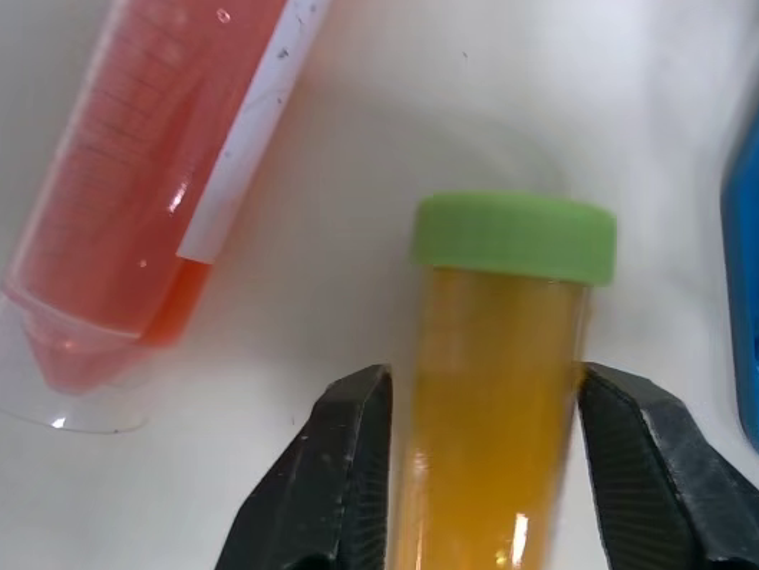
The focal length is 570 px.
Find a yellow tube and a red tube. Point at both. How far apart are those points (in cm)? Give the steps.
Yellow tube: pixel (485, 463), depth ≈ 9.7 cm
Red tube: pixel (148, 206), depth ≈ 8.9 cm
Difference in the image plane ≈ 6.9 cm
Depth difference = 9.7 - 8.9 = 0.8 cm
Distance = √(difference in the image plane² + depth difference²) = √(6.9² + 0.8²) = 6.9 cm
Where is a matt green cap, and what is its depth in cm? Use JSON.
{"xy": [515, 239], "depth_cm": 9.1}
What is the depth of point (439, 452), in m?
0.10
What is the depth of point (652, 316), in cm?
11.2
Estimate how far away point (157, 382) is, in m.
0.11
